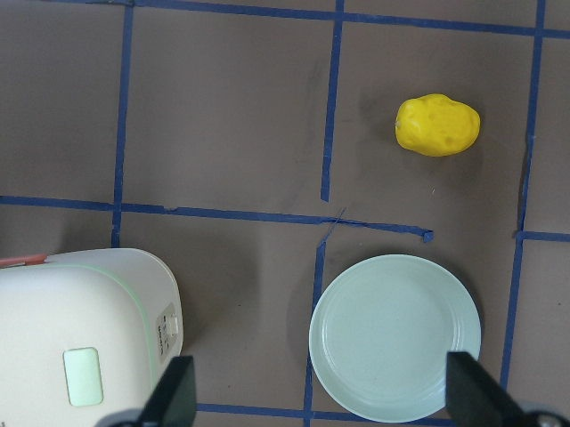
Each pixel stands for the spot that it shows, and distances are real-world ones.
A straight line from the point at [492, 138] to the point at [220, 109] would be 32.2 centimetres long.
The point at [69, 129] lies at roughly 48.1 centimetres from the camera.
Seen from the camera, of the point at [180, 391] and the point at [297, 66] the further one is the point at [297, 66].
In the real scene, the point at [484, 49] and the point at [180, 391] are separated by 50.1 centimetres, point to point.
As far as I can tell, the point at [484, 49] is 47.8 centimetres from the camera.
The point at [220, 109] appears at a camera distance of 48.1 centimetres.
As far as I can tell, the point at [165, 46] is 47.6 centimetres from the camera.
